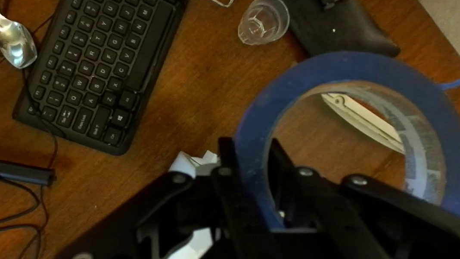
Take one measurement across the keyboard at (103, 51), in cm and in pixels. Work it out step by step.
Actual size ~ 13.5 cm
Edges: (48, 29), (158, 74)
Size in the image = sqrt((158 - 48)**2 + (74 - 29)**2) = 119 px
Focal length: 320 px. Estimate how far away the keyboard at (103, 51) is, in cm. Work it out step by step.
Depth = focal length * actual size / size in the image = 320 * 13.5 / 119 = 36.3 cm
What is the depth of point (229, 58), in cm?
41.7
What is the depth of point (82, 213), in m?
0.400
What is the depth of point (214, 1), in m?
0.407
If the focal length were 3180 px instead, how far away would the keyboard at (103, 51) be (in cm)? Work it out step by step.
Depth = focal length * actual size / size in the image = 3180 * 13.5 / 119 = 360.8 cm
